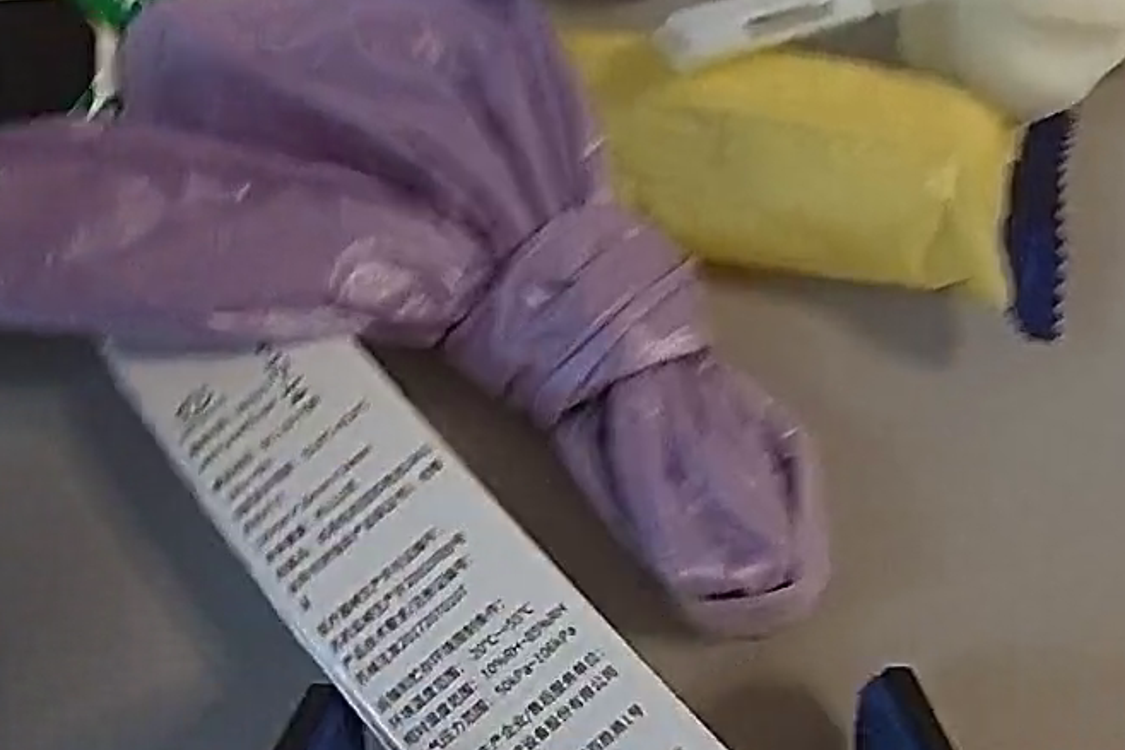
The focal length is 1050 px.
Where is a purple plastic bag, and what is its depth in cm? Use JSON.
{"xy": [365, 149], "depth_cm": 13.2}
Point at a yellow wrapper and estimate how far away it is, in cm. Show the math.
Location: (811, 164)
Edge pixels: (604, 132), (1006, 197)
Apparent span = √((1006 − 604)² + (197 − 132)²) = 407 px
Physical span ≈ 5.7 cm
Distance from the camera = focal length × physical span ÷ apparent span = 1050 × 5.7 ÷ 407 = 14.7 cm
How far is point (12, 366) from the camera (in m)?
0.160
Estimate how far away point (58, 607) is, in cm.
14.2
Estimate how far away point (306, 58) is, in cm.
14.1
